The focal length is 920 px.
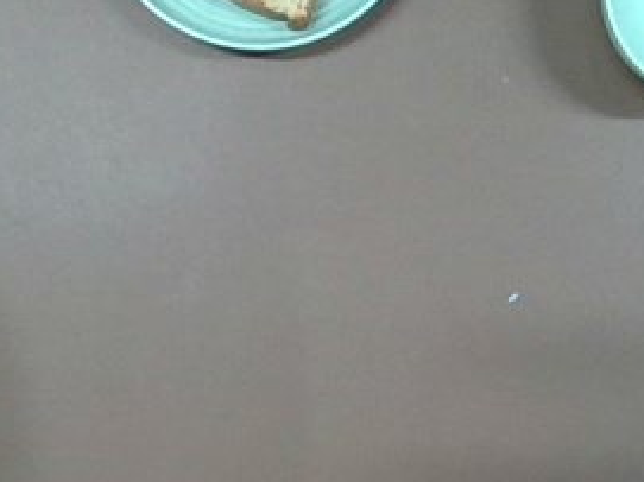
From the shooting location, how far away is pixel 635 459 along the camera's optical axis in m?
0.58

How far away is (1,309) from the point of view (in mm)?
585

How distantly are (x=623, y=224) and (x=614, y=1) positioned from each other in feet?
0.43

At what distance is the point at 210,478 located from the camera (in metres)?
0.58

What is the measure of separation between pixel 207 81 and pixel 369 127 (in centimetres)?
10.3

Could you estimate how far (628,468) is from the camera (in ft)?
1.92

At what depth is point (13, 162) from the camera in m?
0.58

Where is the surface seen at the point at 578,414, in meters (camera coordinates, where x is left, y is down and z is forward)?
(-0.164, 0.111, 0.584)

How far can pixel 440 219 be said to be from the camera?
1.913 feet

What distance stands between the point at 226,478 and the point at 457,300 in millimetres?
187

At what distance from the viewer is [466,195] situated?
583mm

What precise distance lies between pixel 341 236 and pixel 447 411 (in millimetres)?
131

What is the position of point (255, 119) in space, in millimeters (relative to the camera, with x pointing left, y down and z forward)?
(41, -73, 583)

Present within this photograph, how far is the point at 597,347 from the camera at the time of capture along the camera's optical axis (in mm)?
583

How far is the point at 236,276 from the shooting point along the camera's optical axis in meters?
0.58

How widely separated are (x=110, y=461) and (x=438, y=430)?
21.5 centimetres

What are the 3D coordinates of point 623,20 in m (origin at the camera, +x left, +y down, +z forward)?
(-0.174, -0.125, 0.562)

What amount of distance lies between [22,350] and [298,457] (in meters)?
0.19
